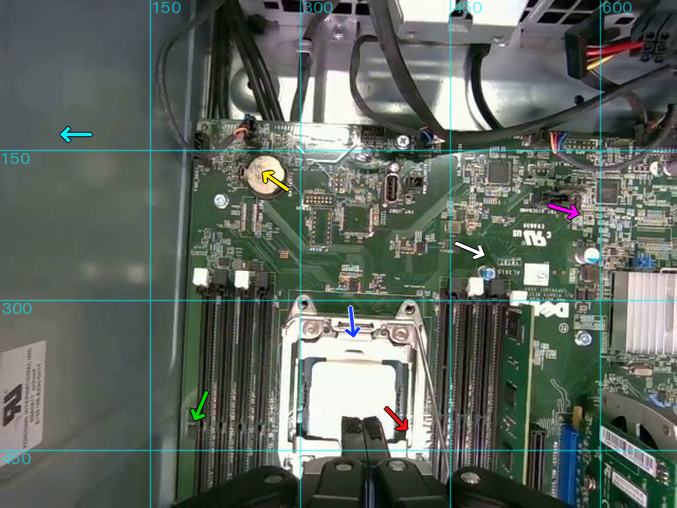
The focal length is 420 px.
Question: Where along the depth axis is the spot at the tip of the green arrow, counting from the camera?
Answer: 21.9 centimetres

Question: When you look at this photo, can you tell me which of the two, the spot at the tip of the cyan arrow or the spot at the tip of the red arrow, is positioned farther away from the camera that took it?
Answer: the spot at the tip of the red arrow

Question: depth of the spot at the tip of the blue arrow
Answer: 21.5 centimetres

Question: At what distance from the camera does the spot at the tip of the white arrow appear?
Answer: 22.1 centimetres

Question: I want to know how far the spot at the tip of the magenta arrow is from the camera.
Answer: 22.0 centimetres

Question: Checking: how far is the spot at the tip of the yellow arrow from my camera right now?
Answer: 21.7 centimetres

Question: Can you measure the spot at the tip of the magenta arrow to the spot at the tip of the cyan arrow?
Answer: 23.0 centimetres

